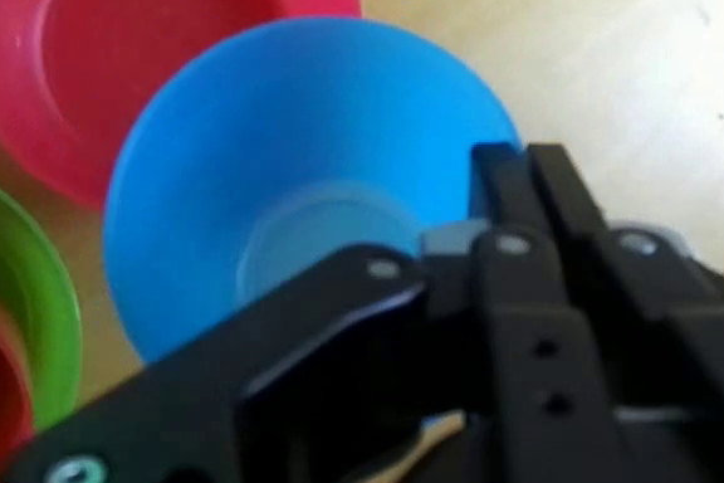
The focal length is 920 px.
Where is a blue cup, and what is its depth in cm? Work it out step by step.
Location: (293, 157)
Edge pixels: (103, 235), (481, 80)
Span in the image = sqrt((481 - 103)**2 + (235 - 80)**2) = 409 px
Real span ~ 7.9 cm
Depth = focal length * real span / span in the image = 920 * 7.9 / 409 = 17.8 cm
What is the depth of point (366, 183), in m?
0.188
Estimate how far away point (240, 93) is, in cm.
18.2
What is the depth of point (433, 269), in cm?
13.0
